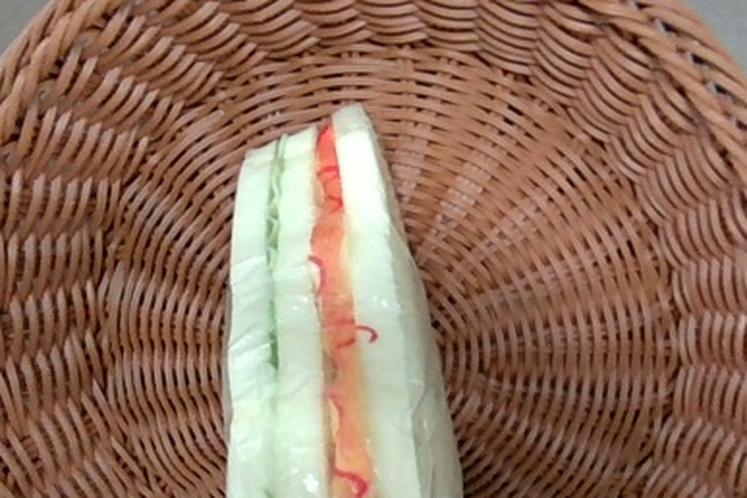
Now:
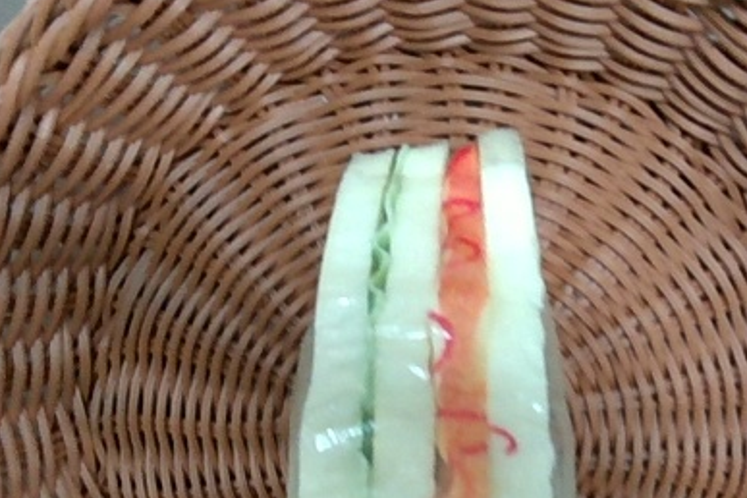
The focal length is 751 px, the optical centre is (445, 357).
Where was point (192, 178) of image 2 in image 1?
[138, 197]
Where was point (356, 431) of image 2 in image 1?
[263, 349]
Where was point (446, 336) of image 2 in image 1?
[318, 269]
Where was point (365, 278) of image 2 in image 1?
[262, 242]
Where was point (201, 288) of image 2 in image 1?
[165, 281]
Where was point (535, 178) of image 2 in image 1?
[393, 135]
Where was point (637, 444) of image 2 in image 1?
[525, 328]
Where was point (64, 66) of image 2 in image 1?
[17, 136]
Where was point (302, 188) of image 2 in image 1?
[220, 185]
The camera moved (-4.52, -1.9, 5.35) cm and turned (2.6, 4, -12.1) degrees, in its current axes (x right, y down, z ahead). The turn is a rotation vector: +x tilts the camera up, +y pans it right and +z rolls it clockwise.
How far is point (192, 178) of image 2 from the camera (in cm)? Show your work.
Match in image 1: (138, 197)
Lens distortion: small
Without the rotation = (138, 197) rotated by (-2.6, -4, 12.1) degrees = (117, 161)
Shift in x = 117 - 192 = -75 px
Pixels from centre = 117 - 445 = -328 px
Depth = (focal length * move right - pixels from centre * move ahead) / shift = (751 * (-4.52) - (-328) * 5.35) / (-75) = (-3394.52 - (-1754.8)) / (-75) = -1639.72 / (-75) = 21.9 cm
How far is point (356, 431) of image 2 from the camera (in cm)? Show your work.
Match in image 1: (263, 349)
Lens distortion: small
Without the rotation = (263, 349) rotated by (-2.6, -4, 12.1) degrees = (209, 339)
Shift in x = 209 - 356 = -147 px
Pixels from centre = 209 - 445 = -236 px
Depth = (focal length * move right - pixels from centre * move ahead) / shift = (751 * (-4.52) - (-236) * 5.35) / (-147) = (-3394.52 - (-1262.6)) / (-147) = -2131.92 / (-147) = 14.5 cm
